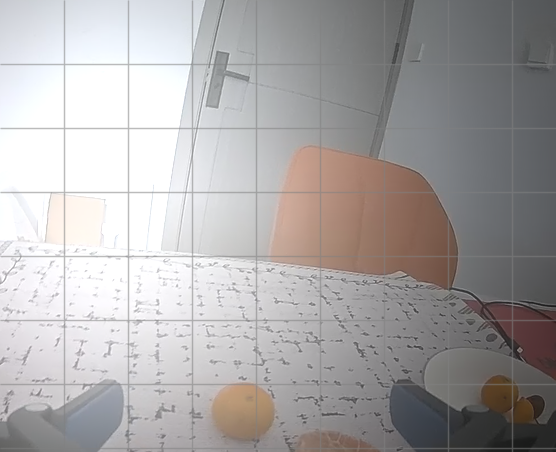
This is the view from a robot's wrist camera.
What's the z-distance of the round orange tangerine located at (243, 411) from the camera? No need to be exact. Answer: 0.25 m
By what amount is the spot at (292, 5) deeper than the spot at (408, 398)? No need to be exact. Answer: 1.47 m
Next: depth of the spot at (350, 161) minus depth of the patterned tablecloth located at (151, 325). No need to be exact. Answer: 0.54 m
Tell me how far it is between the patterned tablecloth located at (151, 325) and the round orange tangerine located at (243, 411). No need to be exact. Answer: 0.15 m
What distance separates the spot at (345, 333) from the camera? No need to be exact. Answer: 0.43 m
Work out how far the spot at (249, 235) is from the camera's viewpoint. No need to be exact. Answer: 1.84 m
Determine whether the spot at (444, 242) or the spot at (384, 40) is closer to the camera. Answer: the spot at (444, 242)
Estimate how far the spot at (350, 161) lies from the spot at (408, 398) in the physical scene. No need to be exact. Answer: 0.83 m
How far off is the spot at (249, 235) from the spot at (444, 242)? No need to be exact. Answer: 1.05 m
